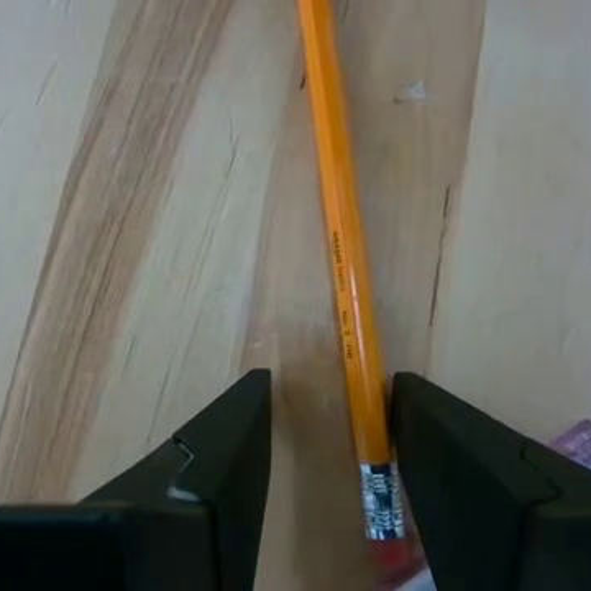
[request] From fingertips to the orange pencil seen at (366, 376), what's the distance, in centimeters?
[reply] About 1cm.
